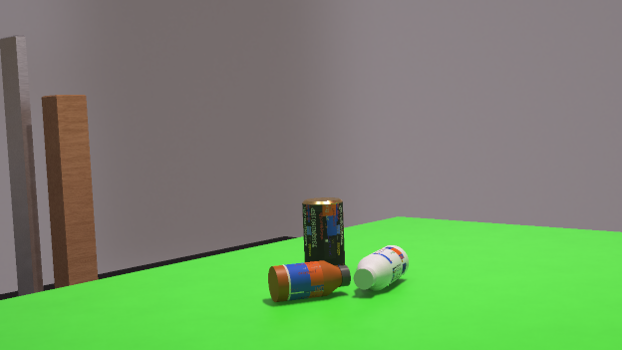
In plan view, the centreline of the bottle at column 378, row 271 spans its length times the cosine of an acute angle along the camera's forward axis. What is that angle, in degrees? 25°
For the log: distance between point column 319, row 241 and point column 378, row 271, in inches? 6 inches
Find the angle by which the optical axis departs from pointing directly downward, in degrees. 86°
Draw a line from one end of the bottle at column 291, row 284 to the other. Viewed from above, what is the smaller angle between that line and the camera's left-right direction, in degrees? 20°
